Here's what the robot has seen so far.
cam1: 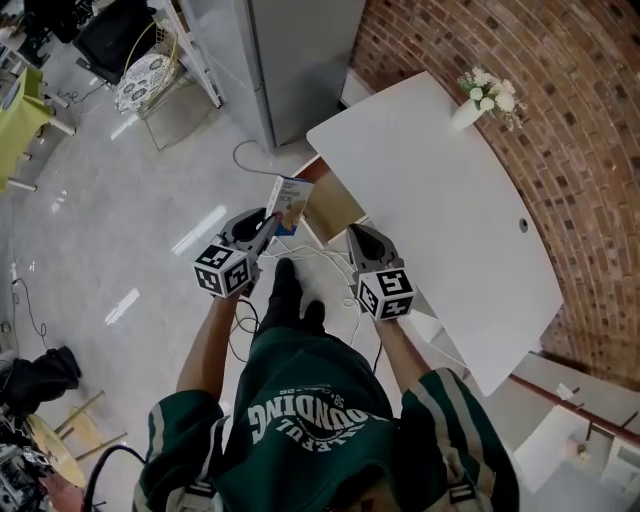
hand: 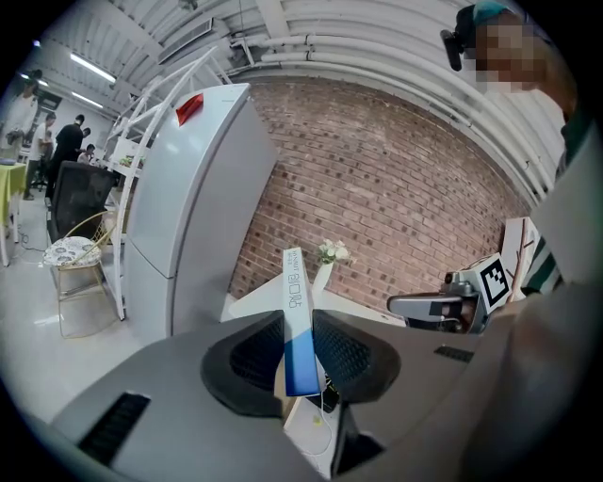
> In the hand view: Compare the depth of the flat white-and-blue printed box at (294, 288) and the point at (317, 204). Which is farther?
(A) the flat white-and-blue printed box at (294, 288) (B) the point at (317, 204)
(B) the point at (317, 204)
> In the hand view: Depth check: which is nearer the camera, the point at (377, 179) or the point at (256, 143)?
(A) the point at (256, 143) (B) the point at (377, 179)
(A) the point at (256, 143)
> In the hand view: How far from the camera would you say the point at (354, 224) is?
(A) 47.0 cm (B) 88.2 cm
(B) 88.2 cm
